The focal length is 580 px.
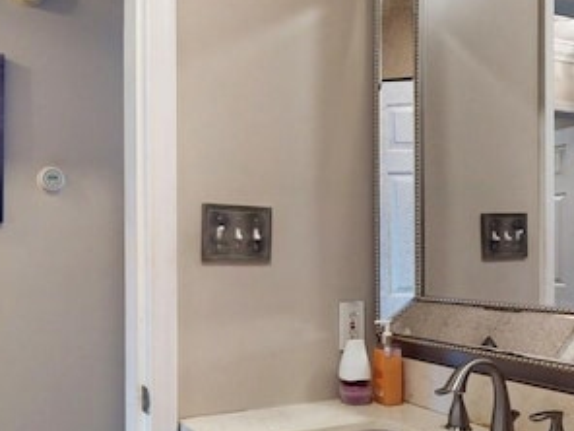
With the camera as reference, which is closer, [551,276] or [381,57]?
[551,276]

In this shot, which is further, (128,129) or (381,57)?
(381,57)

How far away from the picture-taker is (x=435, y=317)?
4.55 feet

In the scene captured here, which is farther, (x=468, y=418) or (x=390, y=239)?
(x=390, y=239)

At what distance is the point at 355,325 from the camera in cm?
150

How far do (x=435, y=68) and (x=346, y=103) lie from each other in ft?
0.70

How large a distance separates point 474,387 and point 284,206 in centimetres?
57

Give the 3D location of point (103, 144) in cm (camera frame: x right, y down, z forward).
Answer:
(-72, -28, 218)

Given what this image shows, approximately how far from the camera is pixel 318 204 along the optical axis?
4.77 ft

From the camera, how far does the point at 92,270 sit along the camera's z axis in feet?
7.01

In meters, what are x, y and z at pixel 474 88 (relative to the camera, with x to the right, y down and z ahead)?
(0.40, -0.28, 1.38)

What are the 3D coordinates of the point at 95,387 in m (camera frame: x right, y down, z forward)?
(-0.75, 0.67, 2.13)

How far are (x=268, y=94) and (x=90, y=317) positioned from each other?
4.06 feet

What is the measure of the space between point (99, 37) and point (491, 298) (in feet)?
5.56

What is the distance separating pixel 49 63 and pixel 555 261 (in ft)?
5.81

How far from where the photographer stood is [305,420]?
49.7 inches

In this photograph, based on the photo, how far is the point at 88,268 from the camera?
2130mm

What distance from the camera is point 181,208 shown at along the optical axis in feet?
4.12

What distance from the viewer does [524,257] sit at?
1.26m

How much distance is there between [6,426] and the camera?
1.94m

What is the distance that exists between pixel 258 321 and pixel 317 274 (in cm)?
19
